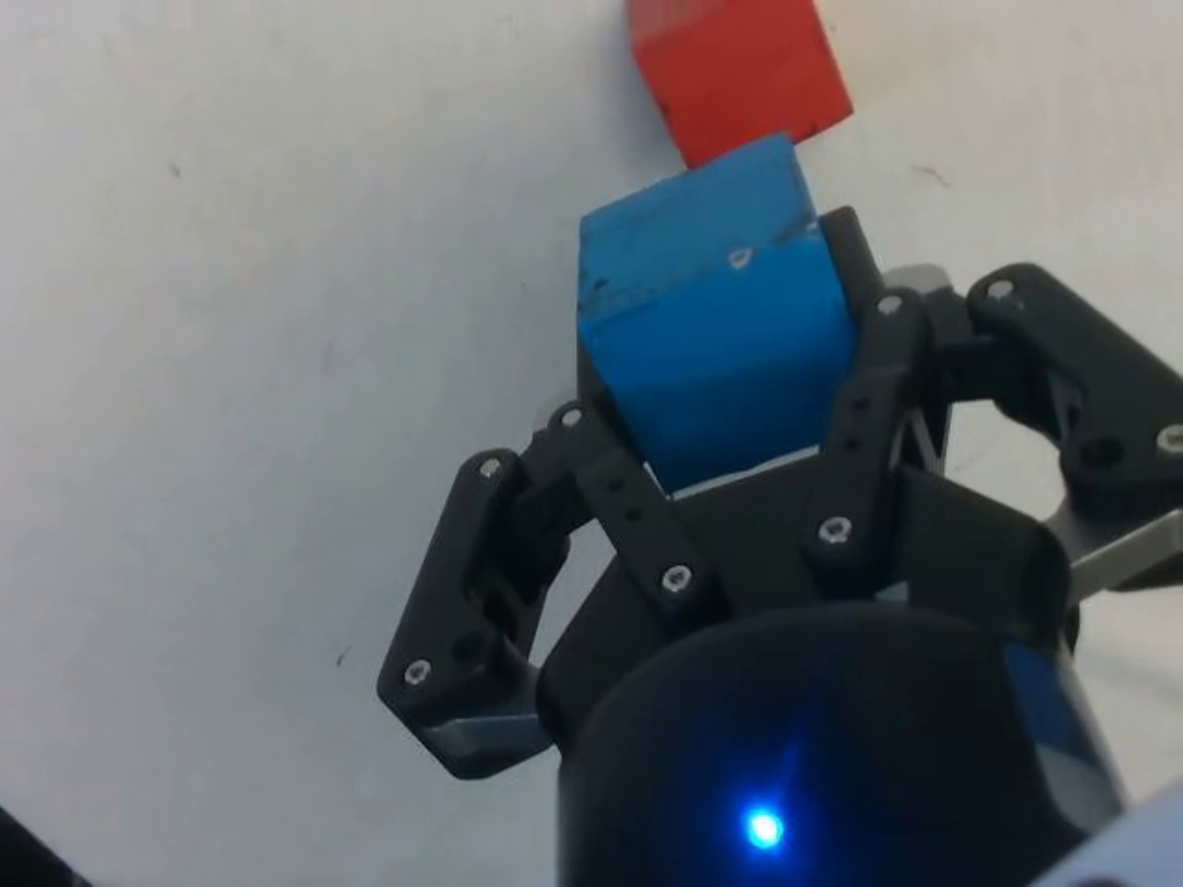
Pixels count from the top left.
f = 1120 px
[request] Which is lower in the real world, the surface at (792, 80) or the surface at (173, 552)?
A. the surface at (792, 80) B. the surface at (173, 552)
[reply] B
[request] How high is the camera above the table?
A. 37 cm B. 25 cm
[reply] A
